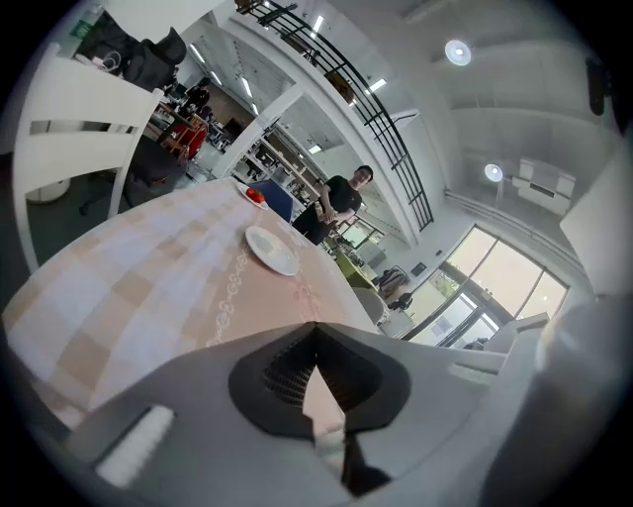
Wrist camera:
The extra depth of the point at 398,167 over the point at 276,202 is 207.8 cm.
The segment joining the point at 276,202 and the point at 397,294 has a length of 376.8 cm.
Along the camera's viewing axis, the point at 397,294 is 353.2 cm out.
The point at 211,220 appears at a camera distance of 23.0 cm.
